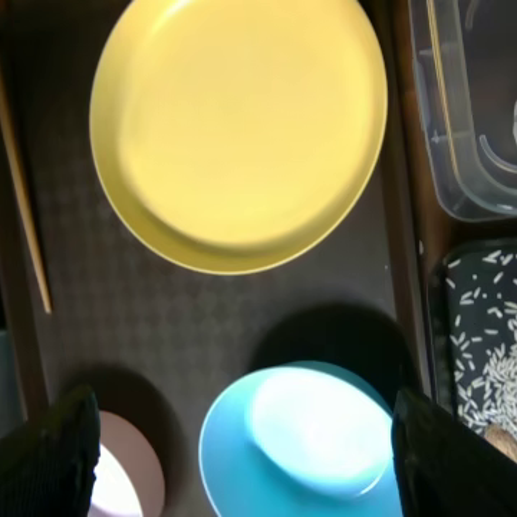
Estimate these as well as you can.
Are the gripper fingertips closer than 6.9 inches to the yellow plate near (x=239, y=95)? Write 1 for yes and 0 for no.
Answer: 0
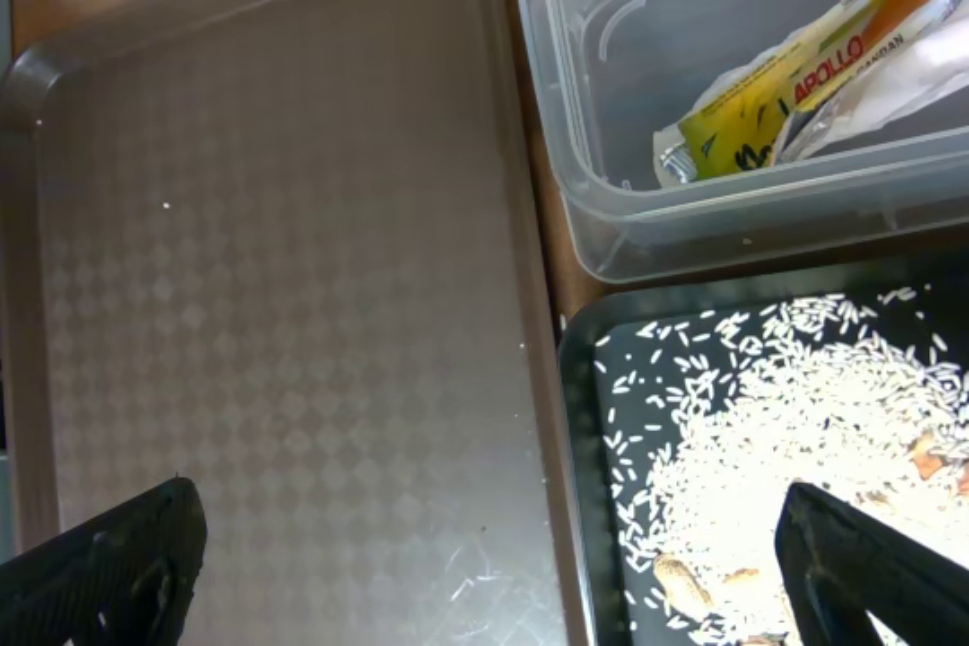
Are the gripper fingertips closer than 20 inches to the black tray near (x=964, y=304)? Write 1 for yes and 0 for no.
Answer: 1
